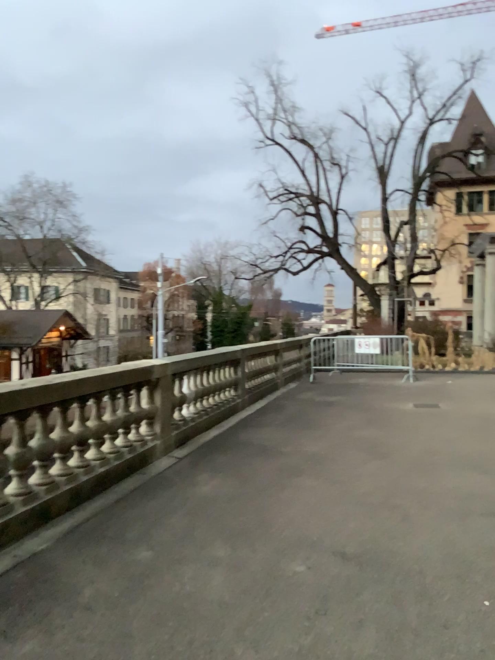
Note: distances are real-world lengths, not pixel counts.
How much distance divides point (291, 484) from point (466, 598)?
7.19 ft

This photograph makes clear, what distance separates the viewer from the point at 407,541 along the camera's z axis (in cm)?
362

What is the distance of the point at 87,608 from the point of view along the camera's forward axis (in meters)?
2.87

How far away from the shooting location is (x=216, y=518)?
13.6ft

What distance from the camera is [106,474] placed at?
484 centimetres

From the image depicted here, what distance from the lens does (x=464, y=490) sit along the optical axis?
4.62 meters

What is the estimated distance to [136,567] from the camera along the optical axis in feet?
11.0

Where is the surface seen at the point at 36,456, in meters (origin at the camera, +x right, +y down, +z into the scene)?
(-1.59, 1.01, 4.12)

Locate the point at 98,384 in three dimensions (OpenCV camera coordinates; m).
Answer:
(-1.31, 0.54, 4.80)

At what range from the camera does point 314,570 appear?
327 cm

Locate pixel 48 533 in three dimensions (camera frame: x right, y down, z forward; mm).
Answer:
(-1376, 1470, 3805)

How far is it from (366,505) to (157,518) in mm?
1640

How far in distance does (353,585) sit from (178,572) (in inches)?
40.6

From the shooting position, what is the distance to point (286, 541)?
369 centimetres

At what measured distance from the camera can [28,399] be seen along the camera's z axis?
395 centimetres
